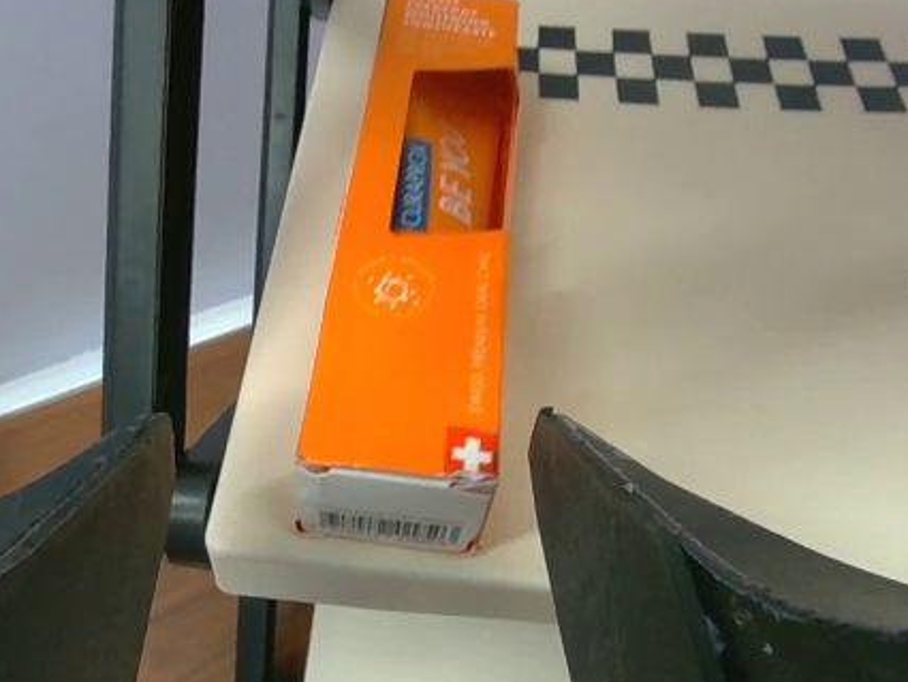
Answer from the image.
Please report the distance between the fingertips and the orange Curaprox toothpaste box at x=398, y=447. No need to be exact. Don't use digits.

One centimetre.

